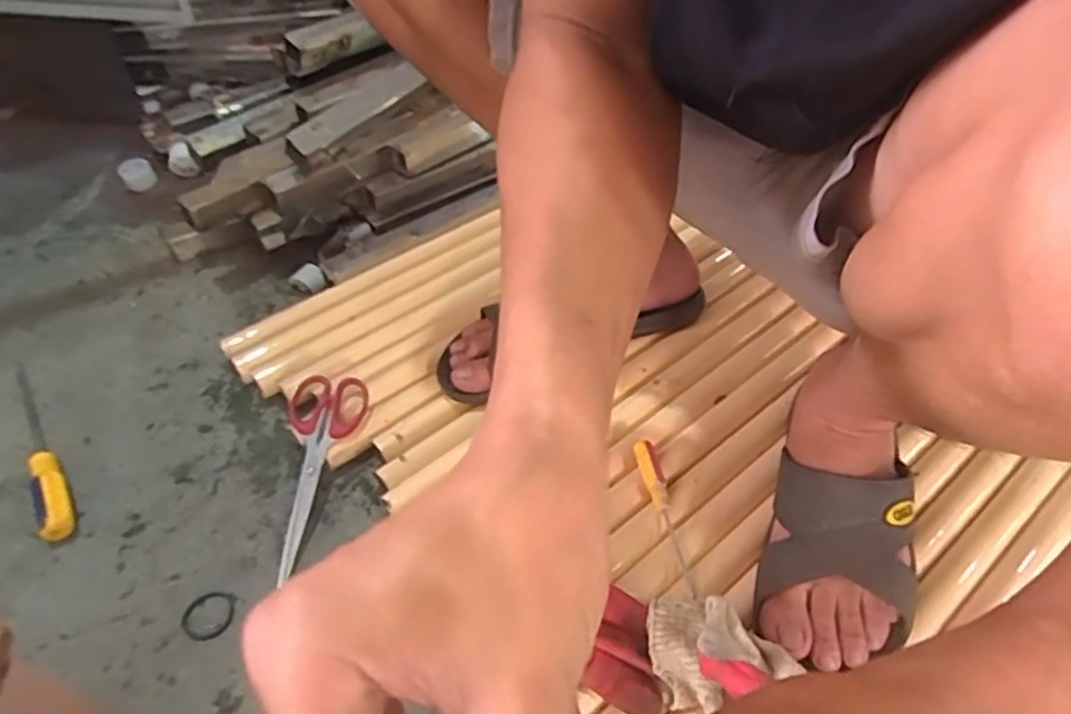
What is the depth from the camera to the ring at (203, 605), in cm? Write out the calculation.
Edges: (181, 615), (234, 615)
Actual size across the view ~ 3.8 cm
Size in pixels = 234 - 181 = 53 px
Focal length ~ 690 px
Depth = focal length * actual size / size in pixels = 690 * 3.8 / 53 = 49.5 cm
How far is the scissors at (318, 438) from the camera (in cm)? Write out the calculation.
Edges: (367, 388), (277, 581)
Actual size across the view ~ 17.3 cm
Size in pixels = sqrt((367 - 277)**2 + (581 - 388)**2) = 213 px
Depth = focal length * actual size / size in pixels = 690 * 17.3 / 213 = 56.0 cm
